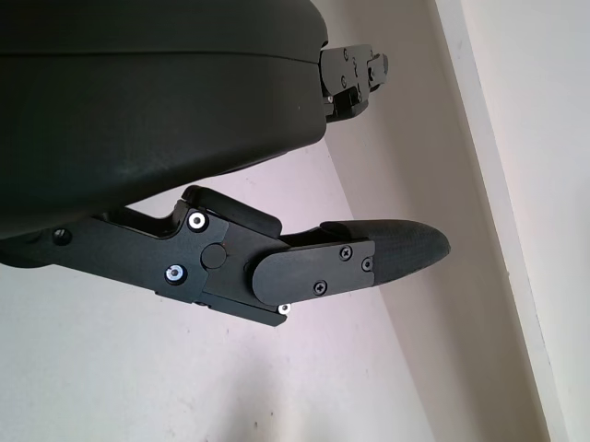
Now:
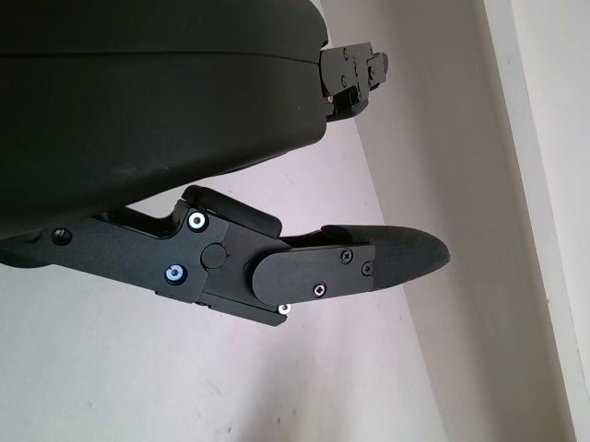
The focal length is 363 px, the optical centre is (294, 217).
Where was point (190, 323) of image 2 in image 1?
[156, 344]
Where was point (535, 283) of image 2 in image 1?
[497, 260]
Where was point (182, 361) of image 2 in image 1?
[151, 383]
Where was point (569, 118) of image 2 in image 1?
[520, 101]
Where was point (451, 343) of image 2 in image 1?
[424, 323]
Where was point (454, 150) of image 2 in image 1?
[415, 137]
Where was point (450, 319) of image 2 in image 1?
[422, 301]
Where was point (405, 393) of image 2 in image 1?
[382, 377]
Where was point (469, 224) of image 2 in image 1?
[434, 208]
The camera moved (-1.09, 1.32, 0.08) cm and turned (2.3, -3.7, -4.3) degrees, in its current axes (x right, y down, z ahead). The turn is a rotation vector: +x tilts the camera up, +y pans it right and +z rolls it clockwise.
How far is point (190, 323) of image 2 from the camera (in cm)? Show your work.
Same point in image 1: (156, 344)
Lens distortion: small
With the camera's turn undone = (156, 344) rotated by (-2.3, 3.7, 4.3) degrees = (171, 348)
Shift in y = 348 − 323 = 25 px
Pixels from centre = 348 − 217 = 131 px
Depth = (focal length × move down − pixels from centre × move ahead) ÷ shift = (363 × 1.32 − 131 × 0.08) ÷ 25 = (479.16 − 10.48) ÷ 25 = 468.68 ÷ 25 = 18.7 cm
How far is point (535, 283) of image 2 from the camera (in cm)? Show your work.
Same point in image 1: (497, 260)
Lens distortion: small
With the camera's turn undone = (497, 260) rotated by (-2.3, 3.7, 4.3) degrees = (526, 294)
Shift in y = 294 − 283 = 11 px
Pixels from centre = 294 − 217 = 77 px
Depth = (focal length × move down − pixels from centre × move ahead) ÷ shift = (363 × 1.32 − 77 × 0.08) ÷ 11 = (479.16 − 6.16) ÷ 11 = 473 ÷ 11 = 43.0 cm
